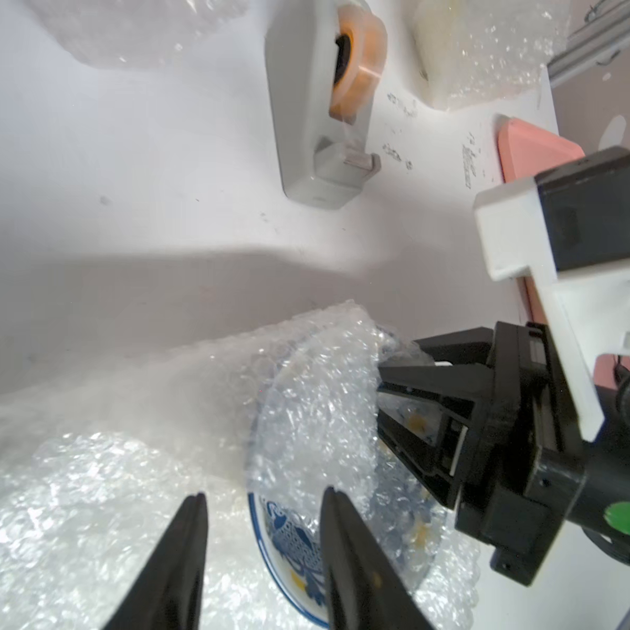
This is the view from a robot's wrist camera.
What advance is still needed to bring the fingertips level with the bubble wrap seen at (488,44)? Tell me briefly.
It's 25.7 cm.
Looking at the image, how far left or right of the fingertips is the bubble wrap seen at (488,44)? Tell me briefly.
About 16.9 cm right.
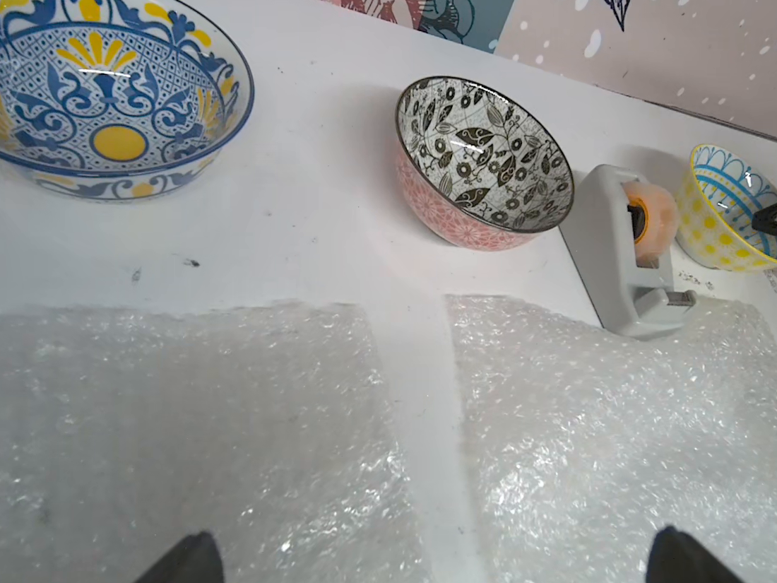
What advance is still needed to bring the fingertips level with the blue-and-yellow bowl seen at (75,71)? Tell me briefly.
It's 19.4 cm.
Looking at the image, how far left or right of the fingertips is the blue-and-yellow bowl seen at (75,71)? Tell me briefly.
About 17.8 cm left.
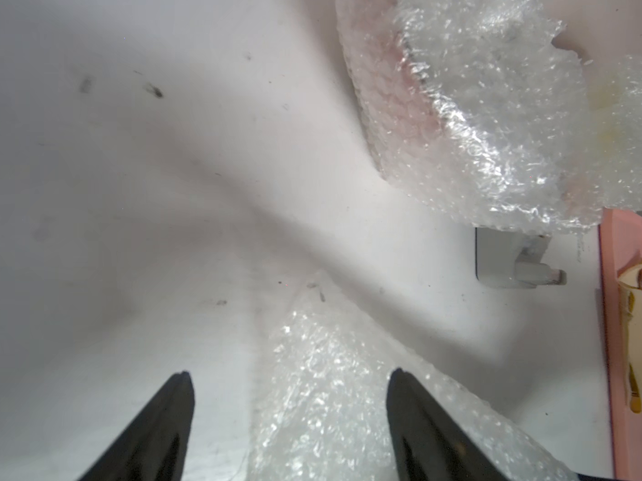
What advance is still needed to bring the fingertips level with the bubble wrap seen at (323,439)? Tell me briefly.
It's 2.6 cm.
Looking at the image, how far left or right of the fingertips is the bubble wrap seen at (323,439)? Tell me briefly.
About 1.7 cm right.
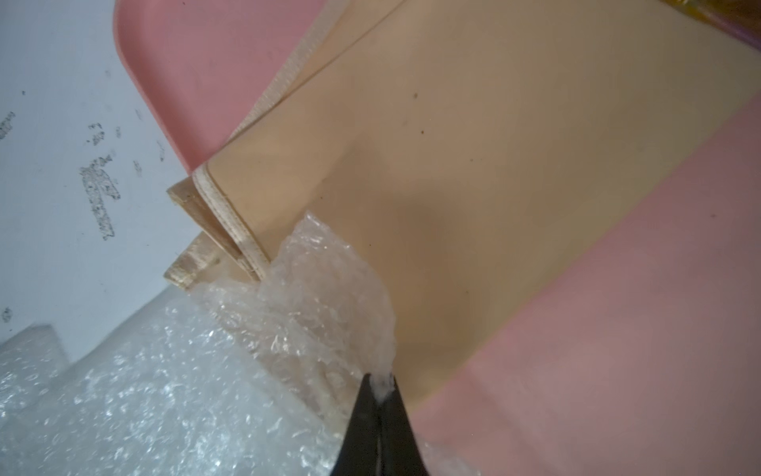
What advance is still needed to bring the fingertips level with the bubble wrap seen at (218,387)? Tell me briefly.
It's 2.9 cm.
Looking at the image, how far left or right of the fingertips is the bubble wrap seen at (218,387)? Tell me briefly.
About 8.5 cm left.
